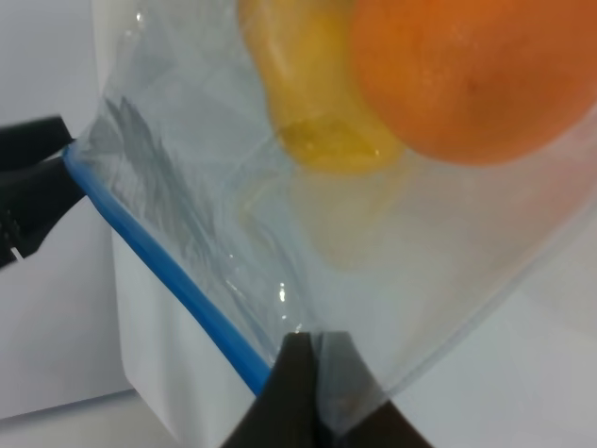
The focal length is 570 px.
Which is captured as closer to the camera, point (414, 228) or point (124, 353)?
point (414, 228)

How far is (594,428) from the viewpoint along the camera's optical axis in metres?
0.199

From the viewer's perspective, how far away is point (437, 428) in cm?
26.9

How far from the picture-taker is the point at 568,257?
20.3 cm

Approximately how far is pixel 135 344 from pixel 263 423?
656 mm

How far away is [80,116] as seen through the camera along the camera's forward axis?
0.733 metres

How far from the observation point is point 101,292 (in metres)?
0.783

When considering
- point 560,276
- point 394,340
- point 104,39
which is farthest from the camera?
point 104,39

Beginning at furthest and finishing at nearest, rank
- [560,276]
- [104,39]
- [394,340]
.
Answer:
[104,39]
[394,340]
[560,276]

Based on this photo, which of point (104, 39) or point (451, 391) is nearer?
point (451, 391)

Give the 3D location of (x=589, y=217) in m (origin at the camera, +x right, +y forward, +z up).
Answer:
(0.101, 0.199, 0.002)

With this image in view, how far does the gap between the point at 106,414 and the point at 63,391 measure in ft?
0.339

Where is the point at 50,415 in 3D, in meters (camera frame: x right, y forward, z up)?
(-0.364, 0.840, -0.281)

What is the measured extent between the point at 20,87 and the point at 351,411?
72.4cm

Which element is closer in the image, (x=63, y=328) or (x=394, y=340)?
(x=394, y=340)

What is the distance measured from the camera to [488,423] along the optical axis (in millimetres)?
243

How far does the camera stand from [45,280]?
0.743 metres

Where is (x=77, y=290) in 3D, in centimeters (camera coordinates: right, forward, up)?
(-29.6, 76.7, -9.0)

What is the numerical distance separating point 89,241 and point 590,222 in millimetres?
682

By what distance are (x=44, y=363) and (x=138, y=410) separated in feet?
0.625

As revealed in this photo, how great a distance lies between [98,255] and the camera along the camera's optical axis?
772 mm

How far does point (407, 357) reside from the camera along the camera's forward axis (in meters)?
0.277
